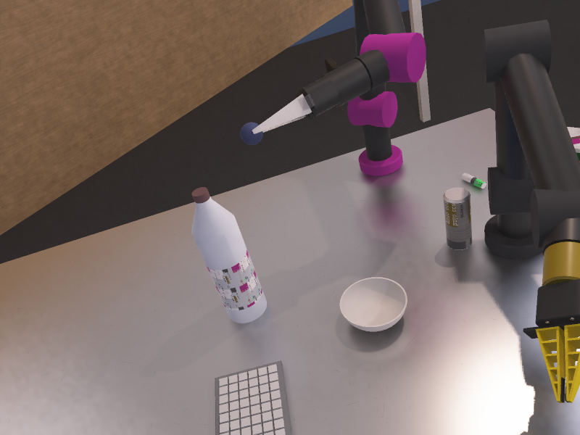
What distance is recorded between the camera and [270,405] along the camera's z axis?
2.865 ft

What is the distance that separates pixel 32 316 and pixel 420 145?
1139 mm

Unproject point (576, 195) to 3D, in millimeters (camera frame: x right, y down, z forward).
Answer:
(431, -33, 758)

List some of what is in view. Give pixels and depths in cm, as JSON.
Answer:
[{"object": "ball", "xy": [250, 135], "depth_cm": 93.9}, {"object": "bowl", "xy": [373, 304], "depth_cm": 101.9}]

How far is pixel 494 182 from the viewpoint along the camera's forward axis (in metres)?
0.967

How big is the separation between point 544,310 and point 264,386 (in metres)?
0.483

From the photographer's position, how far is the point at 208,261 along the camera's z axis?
3.204 feet

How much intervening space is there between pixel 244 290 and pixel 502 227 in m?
0.542

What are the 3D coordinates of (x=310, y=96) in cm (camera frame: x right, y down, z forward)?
(3.7, -22.0, 91.3)

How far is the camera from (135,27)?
3907 mm

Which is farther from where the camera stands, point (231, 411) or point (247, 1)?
point (247, 1)

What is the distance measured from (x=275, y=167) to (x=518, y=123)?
8.198 feet

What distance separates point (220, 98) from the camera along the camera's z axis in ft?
14.961

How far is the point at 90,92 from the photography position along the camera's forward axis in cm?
374.7

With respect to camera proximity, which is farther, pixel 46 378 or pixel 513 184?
pixel 46 378

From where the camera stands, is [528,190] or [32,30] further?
[32,30]

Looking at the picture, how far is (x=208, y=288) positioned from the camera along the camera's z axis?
3.896 feet

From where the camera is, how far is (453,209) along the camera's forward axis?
1024mm
